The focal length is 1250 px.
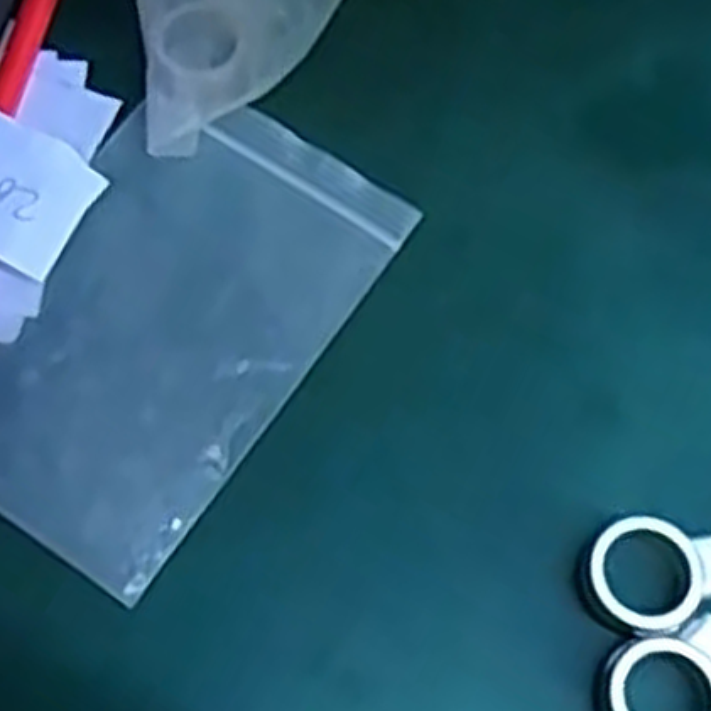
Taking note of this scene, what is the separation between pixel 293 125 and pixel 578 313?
89mm

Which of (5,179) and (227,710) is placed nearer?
(227,710)

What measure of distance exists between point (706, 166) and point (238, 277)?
5.05 inches

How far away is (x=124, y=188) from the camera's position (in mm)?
326

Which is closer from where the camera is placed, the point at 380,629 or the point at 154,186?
the point at 380,629

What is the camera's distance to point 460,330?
0.32 m

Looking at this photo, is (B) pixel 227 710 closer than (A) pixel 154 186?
Yes

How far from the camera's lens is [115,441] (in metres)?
0.30

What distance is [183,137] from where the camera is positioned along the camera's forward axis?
0.33 meters

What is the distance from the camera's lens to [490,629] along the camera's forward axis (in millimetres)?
296

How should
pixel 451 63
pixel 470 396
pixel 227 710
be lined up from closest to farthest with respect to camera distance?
pixel 227 710 → pixel 470 396 → pixel 451 63

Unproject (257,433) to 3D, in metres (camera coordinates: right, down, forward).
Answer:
(-0.024, 0.019, 0.308)

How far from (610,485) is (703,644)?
42mm

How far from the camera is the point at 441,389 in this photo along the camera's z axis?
31.5 cm

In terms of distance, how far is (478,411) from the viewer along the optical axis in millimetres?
314

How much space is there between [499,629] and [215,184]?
0.13 metres

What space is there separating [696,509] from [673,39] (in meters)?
0.13

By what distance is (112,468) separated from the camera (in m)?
0.30

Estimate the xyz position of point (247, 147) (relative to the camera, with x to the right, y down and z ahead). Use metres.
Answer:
(-0.029, -0.055, 0.330)

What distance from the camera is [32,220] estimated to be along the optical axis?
0.31 m

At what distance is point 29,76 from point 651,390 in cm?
18.3

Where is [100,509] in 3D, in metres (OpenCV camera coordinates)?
(-0.061, 0.037, 0.296)

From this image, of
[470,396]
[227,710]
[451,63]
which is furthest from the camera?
[451,63]
